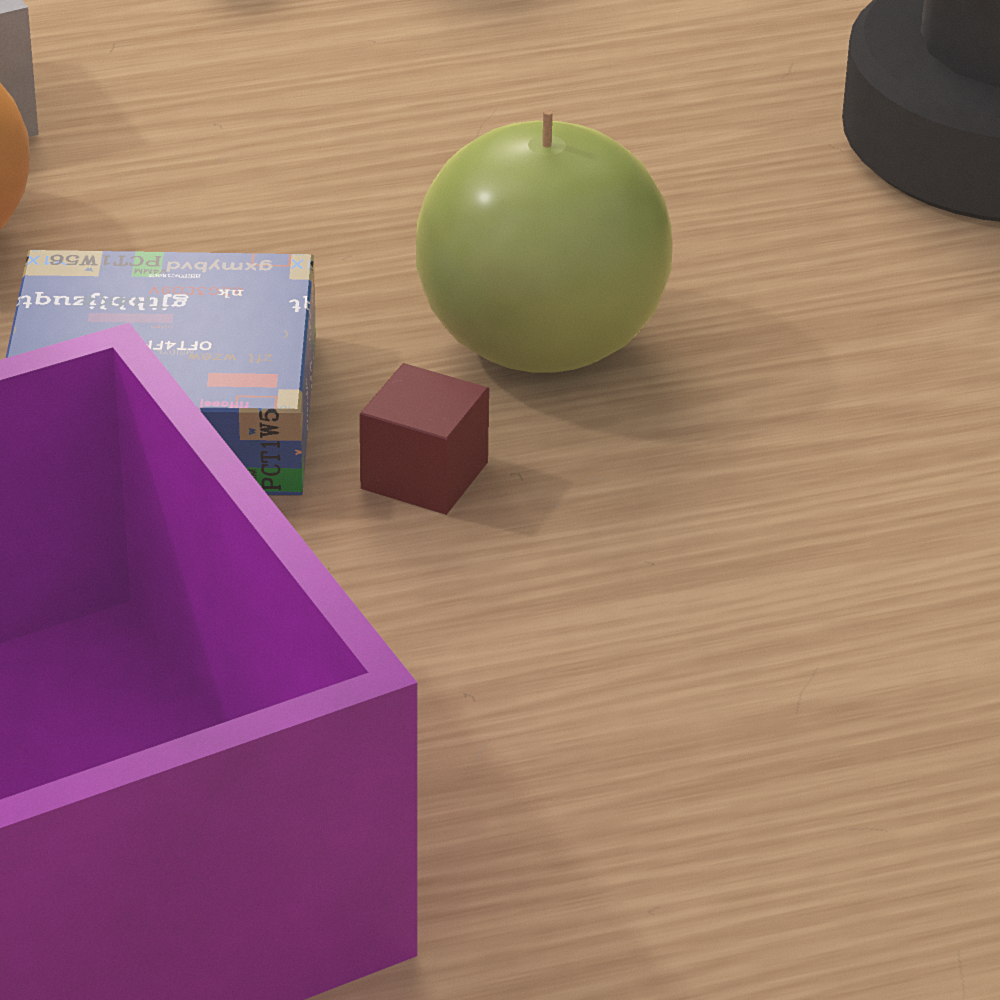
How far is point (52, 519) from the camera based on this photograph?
2.573 feet

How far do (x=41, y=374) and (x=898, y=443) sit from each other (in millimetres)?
243

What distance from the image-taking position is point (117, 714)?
778mm

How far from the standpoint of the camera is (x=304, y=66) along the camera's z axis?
40.33 inches

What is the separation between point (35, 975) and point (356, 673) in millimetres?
90

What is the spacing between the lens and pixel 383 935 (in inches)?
28.01

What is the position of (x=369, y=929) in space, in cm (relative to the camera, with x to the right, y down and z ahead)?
(-2.8, 9.3, 70.8)

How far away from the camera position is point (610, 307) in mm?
863

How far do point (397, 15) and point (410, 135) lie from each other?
74 mm

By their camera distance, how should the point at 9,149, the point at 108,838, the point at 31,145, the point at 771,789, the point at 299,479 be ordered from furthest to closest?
the point at 31,145
the point at 9,149
the point at 299,479
the point at 771,789
the point at 108,838

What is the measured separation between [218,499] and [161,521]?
0.046m

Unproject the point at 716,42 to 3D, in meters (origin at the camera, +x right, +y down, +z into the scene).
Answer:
(0.069, -0.146, 1.040)

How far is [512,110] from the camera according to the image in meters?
1.005

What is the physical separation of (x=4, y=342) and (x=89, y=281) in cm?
4.0

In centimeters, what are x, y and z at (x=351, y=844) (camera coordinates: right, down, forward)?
(-3.1, 7.3, 69.0)

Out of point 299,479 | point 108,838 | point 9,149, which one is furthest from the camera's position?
point 9,149

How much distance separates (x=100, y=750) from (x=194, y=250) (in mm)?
217

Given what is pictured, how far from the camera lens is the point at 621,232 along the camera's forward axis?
33.82 inches

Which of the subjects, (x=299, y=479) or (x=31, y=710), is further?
(x=299, y=479)

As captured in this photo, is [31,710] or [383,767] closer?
[383,767]

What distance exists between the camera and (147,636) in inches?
31.53

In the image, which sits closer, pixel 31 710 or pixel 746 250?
pixel 31 710

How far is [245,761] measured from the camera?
0.659m
